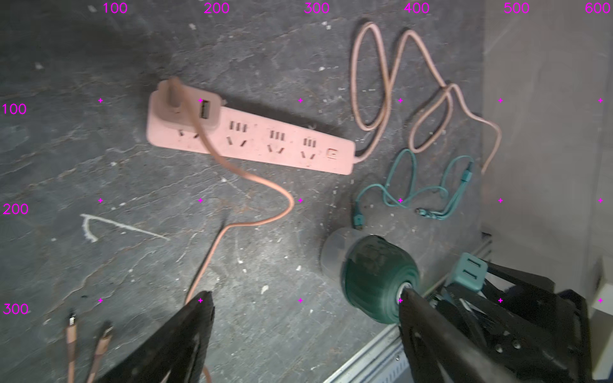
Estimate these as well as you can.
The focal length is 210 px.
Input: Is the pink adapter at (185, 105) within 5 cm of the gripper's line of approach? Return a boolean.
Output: False
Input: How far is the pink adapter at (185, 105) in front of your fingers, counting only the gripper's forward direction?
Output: 9.3 cm
